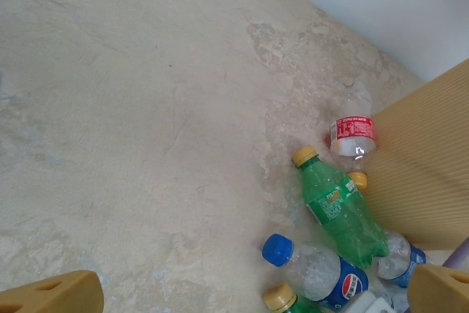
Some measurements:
forward gap from fingertips along the gripper's axis to the blue-capped bottle near (318, 273): 16.8 cm.
end effector lateral offset to the blue-capped bottle near (318, 273): Right 6.9 cm.
the green bottle near (332, 196) depth: 36.0 cm.
TCP lateral offset to the green bottle near (332, 196): Right 9.5 cm.
